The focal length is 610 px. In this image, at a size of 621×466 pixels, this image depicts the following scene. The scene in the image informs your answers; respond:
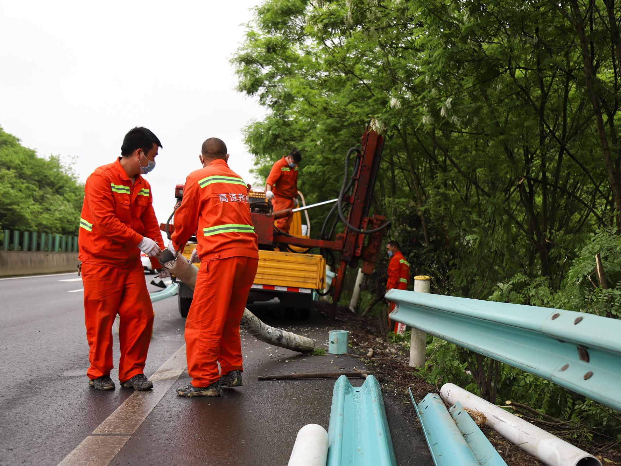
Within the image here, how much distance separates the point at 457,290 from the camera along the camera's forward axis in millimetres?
7462

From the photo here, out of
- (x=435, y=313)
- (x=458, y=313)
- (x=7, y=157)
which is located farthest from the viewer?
(x=7, y=157)

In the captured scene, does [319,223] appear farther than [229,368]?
Yes

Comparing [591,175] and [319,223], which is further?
[319,223]

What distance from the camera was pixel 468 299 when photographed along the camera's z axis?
371cm

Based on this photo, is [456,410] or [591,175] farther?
[591,175]

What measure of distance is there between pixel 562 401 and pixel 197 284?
8.95ft

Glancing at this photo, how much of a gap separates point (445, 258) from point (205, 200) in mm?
8598

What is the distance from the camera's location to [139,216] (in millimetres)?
5284

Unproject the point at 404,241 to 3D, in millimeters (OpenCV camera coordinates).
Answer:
(2147, 198, 13880)

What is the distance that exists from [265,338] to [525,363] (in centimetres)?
352

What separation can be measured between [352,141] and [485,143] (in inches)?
178

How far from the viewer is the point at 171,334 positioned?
832 cm

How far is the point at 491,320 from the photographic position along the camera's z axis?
3152 mm

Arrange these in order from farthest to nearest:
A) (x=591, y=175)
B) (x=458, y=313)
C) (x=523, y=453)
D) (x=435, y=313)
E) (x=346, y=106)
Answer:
1. (x=346, y=106)
2. (x=591, y=175)
3. (x=435, y=313)
4. (x=458, y=313)
5. (x=523, y=453)

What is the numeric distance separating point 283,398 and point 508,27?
18.0 feet

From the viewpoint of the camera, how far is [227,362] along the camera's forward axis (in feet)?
16.1

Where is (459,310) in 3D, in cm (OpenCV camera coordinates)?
(91, 47, 370)

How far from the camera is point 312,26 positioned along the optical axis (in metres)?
10.7

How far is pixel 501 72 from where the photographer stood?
782 cm

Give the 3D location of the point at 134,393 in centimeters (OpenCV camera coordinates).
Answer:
(-131, 119, 461)

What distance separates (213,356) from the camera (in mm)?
4586

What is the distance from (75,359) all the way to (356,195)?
6026 mm
